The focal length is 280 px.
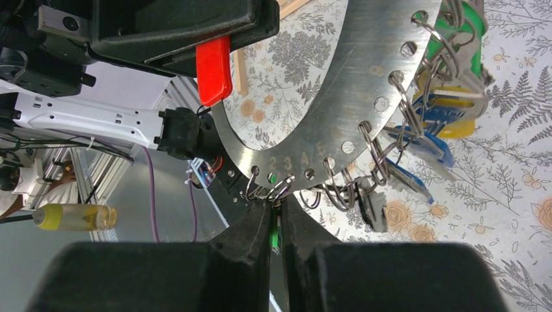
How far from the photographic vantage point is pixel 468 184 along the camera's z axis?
1.144ft

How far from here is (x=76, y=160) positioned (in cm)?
106.7

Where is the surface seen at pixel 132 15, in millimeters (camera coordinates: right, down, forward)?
(-69, -68, 132)

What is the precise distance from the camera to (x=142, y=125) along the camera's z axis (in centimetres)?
46.8

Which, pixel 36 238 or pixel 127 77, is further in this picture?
pixel 36 238

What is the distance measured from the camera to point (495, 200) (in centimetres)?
33.1

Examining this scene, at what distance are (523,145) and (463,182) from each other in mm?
75

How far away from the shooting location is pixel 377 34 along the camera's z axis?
8.2cm

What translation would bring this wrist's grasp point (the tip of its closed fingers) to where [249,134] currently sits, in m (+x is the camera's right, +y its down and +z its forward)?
(-0.058, -0.069, 0.426)

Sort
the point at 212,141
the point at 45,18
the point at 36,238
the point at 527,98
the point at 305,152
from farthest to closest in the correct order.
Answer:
1. the point at 36,238
2. the point at 212,141
3. the point at 527,98
4. the point at 45,18
5. the point at 305,152

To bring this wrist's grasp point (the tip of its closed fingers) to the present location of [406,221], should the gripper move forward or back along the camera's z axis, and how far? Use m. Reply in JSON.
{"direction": "forward", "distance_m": 0.231}

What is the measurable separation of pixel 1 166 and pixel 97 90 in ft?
2.559

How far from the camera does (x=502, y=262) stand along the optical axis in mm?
315

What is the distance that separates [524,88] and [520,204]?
0.141 meters

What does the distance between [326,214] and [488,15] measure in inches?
14.05

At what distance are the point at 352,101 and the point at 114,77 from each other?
2.544ft

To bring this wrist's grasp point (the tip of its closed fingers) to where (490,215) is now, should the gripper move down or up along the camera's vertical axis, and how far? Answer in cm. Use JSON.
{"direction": "down", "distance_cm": 4.9}

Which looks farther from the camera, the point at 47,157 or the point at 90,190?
the point at 47,157

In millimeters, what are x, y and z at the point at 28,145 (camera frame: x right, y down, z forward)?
(-582, -32, 648)

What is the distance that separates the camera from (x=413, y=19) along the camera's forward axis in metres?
0.076

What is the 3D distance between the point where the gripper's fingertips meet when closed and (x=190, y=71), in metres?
0.086

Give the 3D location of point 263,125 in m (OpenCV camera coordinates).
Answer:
(-0.031, -0.068, 0.561)

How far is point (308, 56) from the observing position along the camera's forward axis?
1.748ft

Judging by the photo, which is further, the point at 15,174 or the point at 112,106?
the point at 15,174

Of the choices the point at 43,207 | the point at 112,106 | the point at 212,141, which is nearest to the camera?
the point at 112,106

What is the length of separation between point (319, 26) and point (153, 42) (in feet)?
1.563

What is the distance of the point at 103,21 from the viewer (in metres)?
0.126
